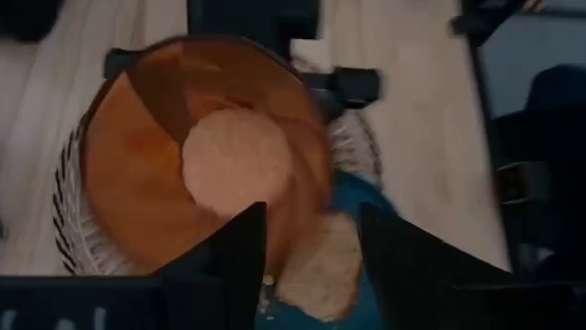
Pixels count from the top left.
Operator: How far is the surface at (460, 129) from me, looking through this camera? Report lengths in centimeters. Just the number.
Robot: 41.2
Operator: How far is the surface at (335, 53) from me, looking through this camera? Report lengths in centimeters. Just the number.
Robot: 43.2
Operator: How far is the surface at (188, 301) from me, looking through this camera? Report lengths in centimeters. Just the number.
Robot: 4.3
Operator: How far is the surface at (488, 103) from me, looking through this camera? Report lengths in centimeters. Just the number.
Robot: 42.7
Operator: How far is the surface at (502, 162) from me, looking through this camera? Report lengths in centimeters. Just the number.
Robot: 38.7
